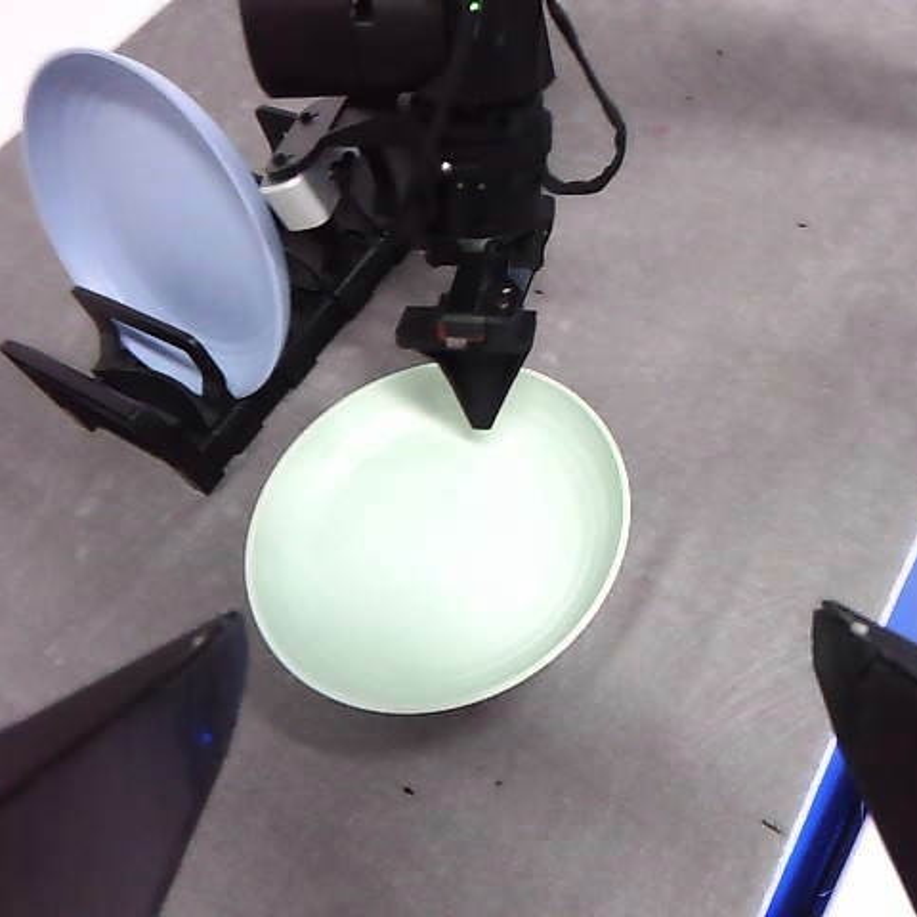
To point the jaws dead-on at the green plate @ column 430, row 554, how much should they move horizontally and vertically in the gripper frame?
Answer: left by 5.5 cm; down by 13.6 cm
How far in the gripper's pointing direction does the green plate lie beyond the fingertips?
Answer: 30.6 cm
